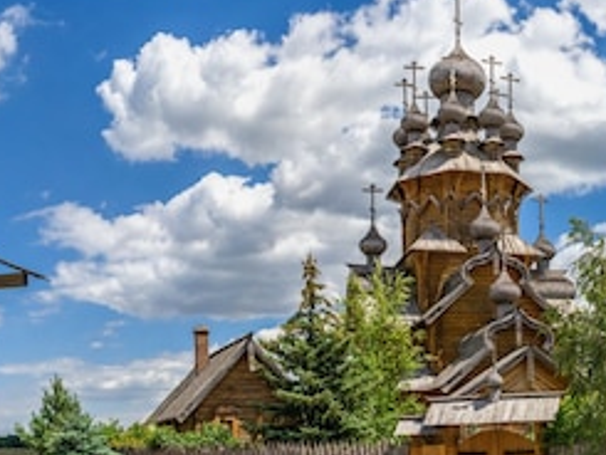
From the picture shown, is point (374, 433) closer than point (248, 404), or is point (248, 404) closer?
point (374, 433)

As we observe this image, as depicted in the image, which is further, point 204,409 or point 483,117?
point 483,117

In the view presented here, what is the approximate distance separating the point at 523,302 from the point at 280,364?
1420 cm

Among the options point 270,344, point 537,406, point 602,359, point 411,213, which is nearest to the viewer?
point 602,359

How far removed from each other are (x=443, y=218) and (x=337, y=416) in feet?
67.0

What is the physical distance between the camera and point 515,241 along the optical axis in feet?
178

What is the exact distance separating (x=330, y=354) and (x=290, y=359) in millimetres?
1231

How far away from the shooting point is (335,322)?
132 feet

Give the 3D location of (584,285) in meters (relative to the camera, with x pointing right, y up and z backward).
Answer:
(6.13, -1.26, -26.10)

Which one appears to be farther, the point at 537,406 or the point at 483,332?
the point at 483,332

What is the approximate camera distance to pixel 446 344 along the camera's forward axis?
49263 millimetres

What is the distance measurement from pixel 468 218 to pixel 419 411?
1455 centimetres

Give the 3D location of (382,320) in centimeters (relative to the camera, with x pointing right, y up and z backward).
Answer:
(304, -354, -4632)

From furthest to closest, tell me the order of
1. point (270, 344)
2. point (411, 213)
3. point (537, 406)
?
1. point (411, 213)
2. point (270, 344)
3. point (537, 406)

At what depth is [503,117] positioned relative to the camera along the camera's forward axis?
193ft

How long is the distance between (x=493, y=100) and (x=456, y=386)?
2155cm

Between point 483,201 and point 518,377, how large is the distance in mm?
15801

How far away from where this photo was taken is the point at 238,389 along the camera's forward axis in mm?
46237

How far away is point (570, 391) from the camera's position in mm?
27746

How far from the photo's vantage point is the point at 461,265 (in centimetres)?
5219

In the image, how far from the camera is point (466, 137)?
5726cm

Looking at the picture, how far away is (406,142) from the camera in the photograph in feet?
197

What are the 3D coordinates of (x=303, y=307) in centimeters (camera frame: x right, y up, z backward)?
(2, -253, -3835)
